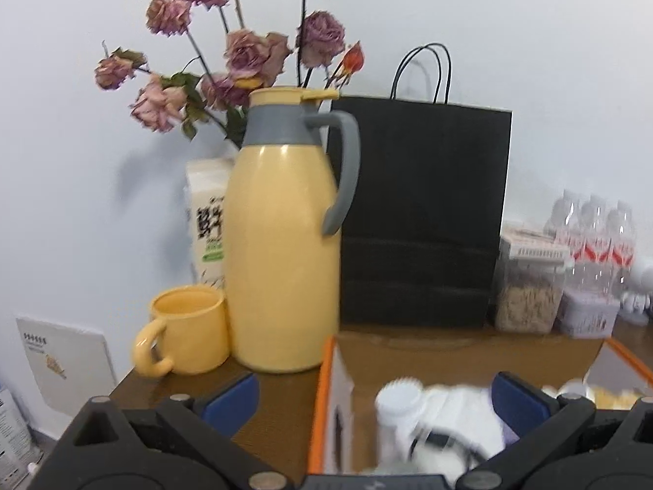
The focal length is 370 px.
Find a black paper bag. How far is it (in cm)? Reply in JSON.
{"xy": [423, 221], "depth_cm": 50.7}
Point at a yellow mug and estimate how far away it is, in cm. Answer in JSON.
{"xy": [188, 329], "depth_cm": 36.5}
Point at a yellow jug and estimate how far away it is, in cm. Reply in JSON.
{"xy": [284, 208], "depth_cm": 35.4}
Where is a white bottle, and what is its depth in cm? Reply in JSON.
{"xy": [621, 227], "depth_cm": 57.7}
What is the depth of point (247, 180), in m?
0.350
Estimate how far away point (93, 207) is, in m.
0.601
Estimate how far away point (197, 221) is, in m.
0.430
